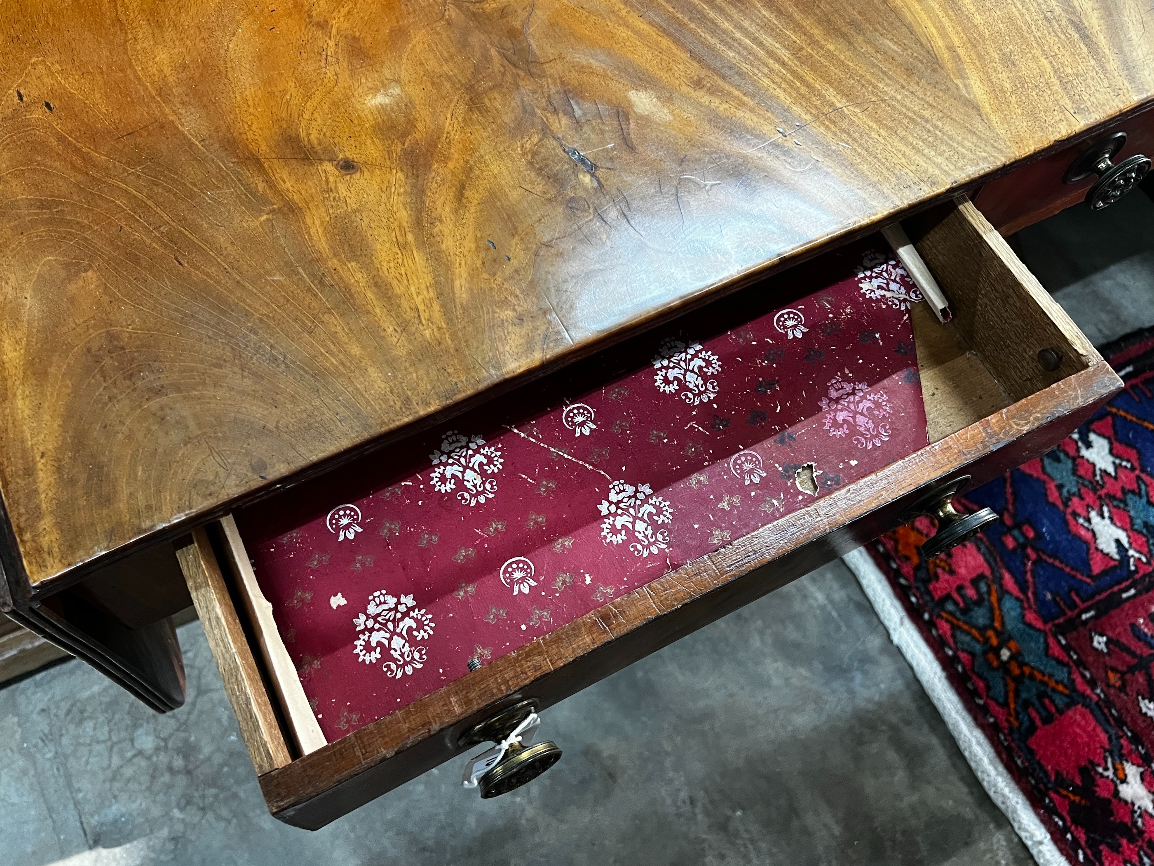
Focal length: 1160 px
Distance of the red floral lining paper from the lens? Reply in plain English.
Looks like 648 mm.
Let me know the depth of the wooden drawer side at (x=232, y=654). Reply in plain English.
Looks like 552 mm.
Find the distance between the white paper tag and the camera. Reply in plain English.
Its depth is about 587 mm.
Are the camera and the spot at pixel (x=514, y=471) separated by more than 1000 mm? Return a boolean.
false
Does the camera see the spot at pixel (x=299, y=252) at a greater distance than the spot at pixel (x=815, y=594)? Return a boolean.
false
